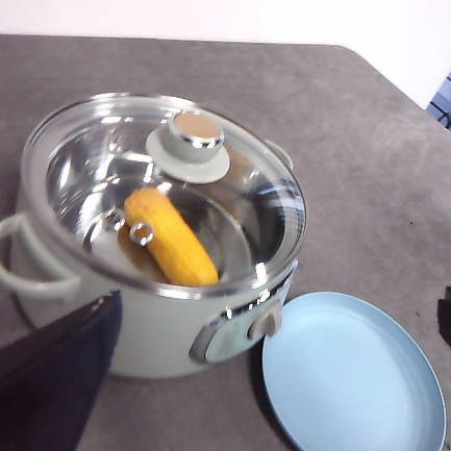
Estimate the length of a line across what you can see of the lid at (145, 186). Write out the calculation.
Physical size ≈ 23.7 cm
Endpoints: (29, 138), (296, 250)
Apparent size = √((296 − 29)² + (250 − 138)²) = 290 px
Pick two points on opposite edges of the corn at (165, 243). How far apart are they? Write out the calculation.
Physical size ≈ 4.1 cm
Endpoints: (152, 254), (189, 227)
Apparent size = √((189 − 152)² + (254 − 227)²) = 46 px
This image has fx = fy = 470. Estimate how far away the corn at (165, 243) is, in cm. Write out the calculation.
Distance = focal length × physical size / apparent size = 470 × 4.1 / 46 = 41.9 cm
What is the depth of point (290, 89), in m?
0.93
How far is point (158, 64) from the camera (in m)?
0.81
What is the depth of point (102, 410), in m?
0.39
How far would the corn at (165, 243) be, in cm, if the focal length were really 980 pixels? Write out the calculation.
Distance = focal length × physical size / apparent size = 980 × 4.1 / 46 = 87.3 cm
